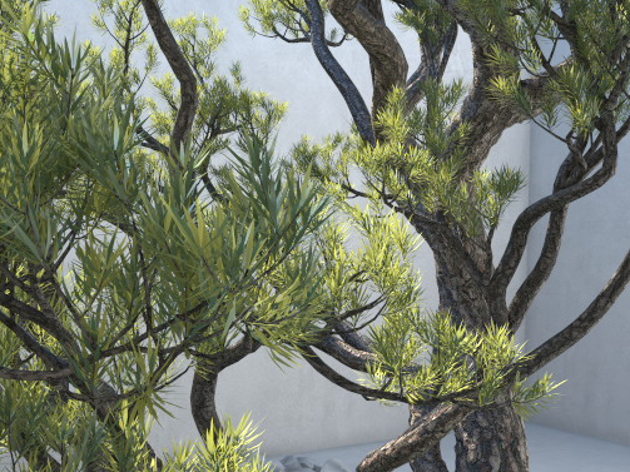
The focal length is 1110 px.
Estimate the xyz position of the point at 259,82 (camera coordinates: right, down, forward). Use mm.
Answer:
(-263, -731, 5283)

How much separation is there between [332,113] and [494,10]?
4.16m

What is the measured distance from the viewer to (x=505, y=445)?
84.0 inches

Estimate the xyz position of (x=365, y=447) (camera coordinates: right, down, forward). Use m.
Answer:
(0.25, 1.08, 5.62)

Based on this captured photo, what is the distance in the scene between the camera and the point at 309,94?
17.9 feet

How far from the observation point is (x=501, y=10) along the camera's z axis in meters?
1.38

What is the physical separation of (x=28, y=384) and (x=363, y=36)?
39.3 inches

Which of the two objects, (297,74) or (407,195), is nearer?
(407,195)

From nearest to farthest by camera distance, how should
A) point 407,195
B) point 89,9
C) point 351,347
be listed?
point 407,195, point 351,347, point 89,9

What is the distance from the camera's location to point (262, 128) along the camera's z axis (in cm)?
263

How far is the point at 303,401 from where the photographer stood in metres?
5.50

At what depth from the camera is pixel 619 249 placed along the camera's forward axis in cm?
584

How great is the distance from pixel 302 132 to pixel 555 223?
3863mm

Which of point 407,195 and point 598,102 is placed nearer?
point 598,102

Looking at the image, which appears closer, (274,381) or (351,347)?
(351,347)

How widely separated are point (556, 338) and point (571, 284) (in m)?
4.61

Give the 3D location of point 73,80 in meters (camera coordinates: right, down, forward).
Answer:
(-0.13, -0.08, 0.58)

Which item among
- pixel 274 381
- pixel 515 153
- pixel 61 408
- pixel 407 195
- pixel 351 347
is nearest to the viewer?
pixel 61 408

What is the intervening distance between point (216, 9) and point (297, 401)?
1.93 meters

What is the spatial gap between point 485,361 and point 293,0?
156 cm

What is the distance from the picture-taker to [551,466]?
5290 millimetres

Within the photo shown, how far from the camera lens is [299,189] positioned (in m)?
0.50

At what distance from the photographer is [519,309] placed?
65.6 inches
